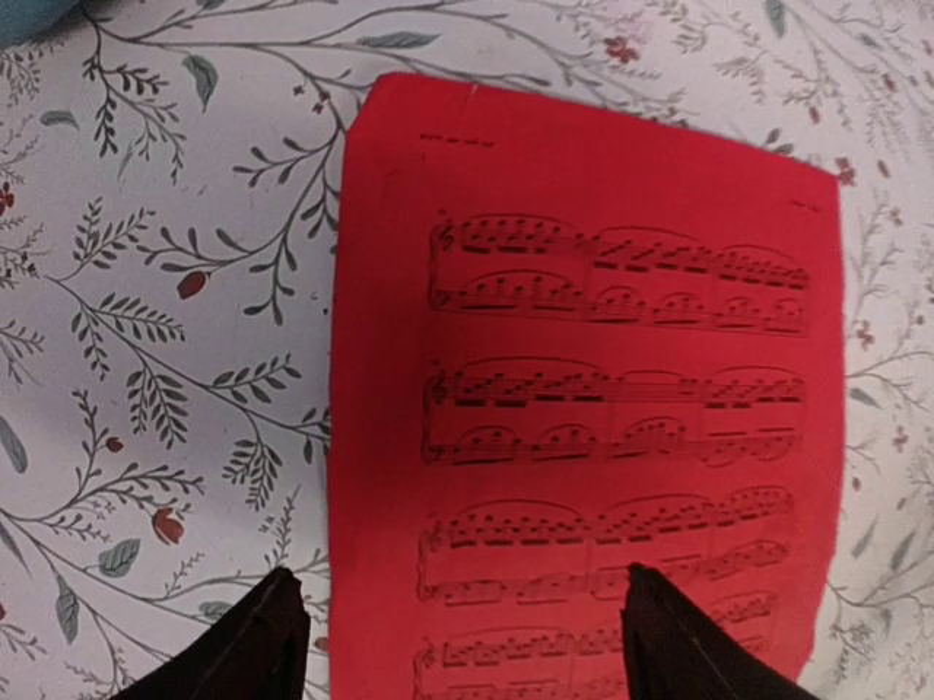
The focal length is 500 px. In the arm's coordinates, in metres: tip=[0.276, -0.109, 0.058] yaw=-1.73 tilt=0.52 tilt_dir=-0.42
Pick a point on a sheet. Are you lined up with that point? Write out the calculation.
Sheet: pixel (588, 378)
Going straight down, the gripper lands at: (438, 520)
Offset right in the image ≈ 0.049 m
Offset up in the image ≈ 0.043 m
Image right, in the arm's axes = (cos(yaw), sin(yaw)) = (cos(-1.73), sin(-1.73)) = (-0.159, -0.987)
Image up, in the arm's axes = (-sin(yaw), cos(yaw)) = (0.987, -0.159)
Move = offset right · image right + offset up · image up = 0.049 · (-0.159, -0.987) + 0.043 · (0.987, -0.159) = (0.035, -0.055) m
Goal = tip + move = (0.276, -0.109) + (0.035, -0.055) = (0.311, -0.164) m
Distance to move = √(0.035² + (-0.055)²) = 0.065 m
Lined up (within 0.02 m)? 0.065 ≥ 0.02, so no
